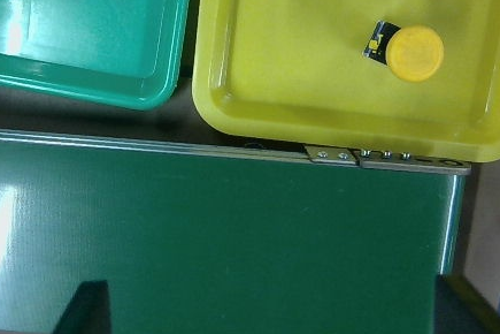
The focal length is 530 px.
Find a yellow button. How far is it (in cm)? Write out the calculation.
Pixel: (414, 55)
Endpoints: (386, 53), (443, 53)
Size in the image = 443 - 386 = 57 px
Real size ≈ 3.7 cm
Distance = focal length · real size / size in the image = 530 · 3.7 / 57 = 34.4 cm
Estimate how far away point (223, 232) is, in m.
0.386
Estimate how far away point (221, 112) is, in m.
0.412
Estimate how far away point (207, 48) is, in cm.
40.5
